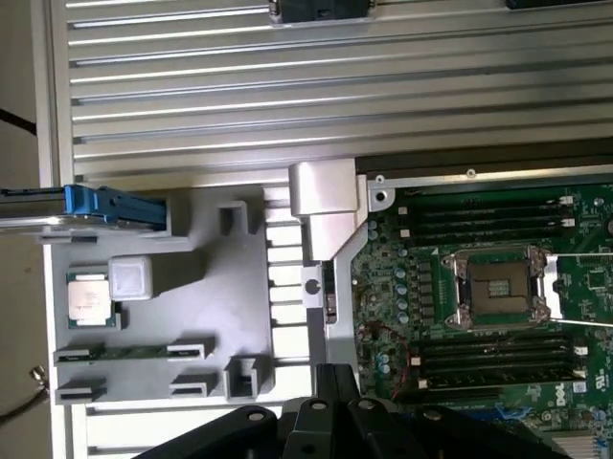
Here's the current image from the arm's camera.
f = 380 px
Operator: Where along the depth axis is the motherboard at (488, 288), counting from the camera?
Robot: 35.1 cm
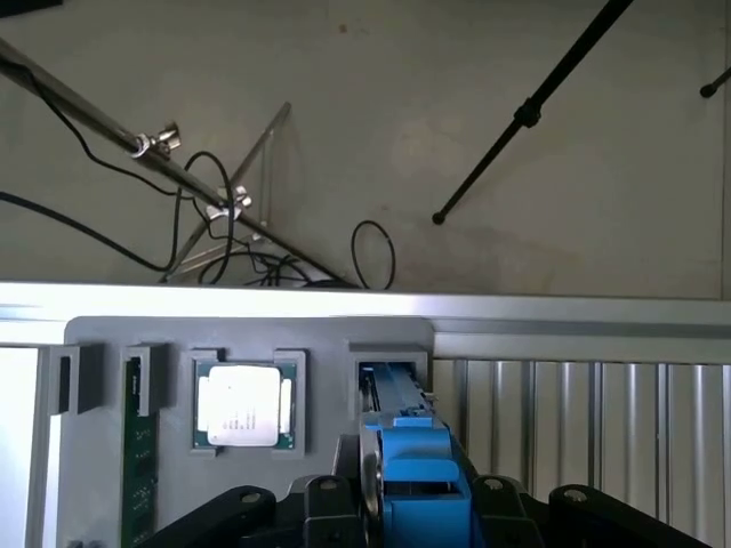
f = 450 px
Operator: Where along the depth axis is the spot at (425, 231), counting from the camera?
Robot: 112.2 cm
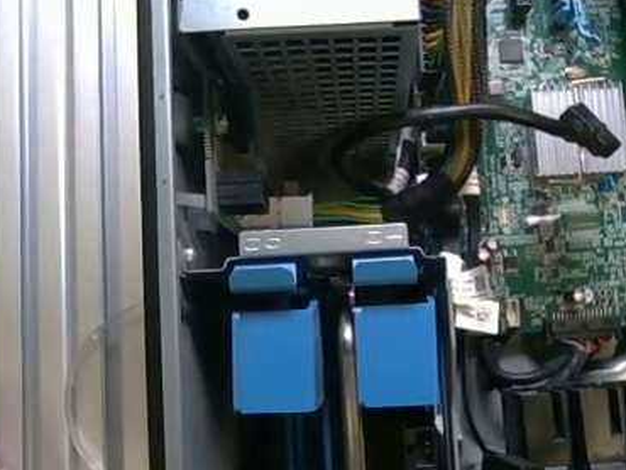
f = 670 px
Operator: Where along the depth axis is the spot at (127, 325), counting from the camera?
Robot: 34.6 cm
